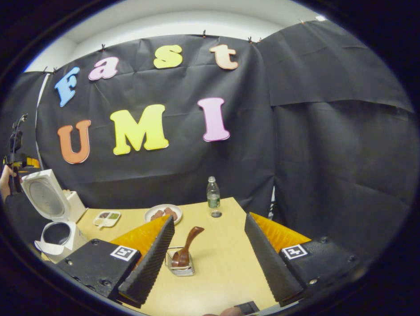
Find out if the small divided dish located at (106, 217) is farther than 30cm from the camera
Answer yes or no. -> Yes
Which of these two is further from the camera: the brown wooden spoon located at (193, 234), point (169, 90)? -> Point (169, 90)
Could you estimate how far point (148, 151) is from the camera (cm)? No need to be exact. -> 81cm
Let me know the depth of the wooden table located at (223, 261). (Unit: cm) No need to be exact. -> 36cm
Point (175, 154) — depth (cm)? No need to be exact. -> 84cm
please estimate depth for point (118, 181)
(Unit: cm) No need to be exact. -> 75cm
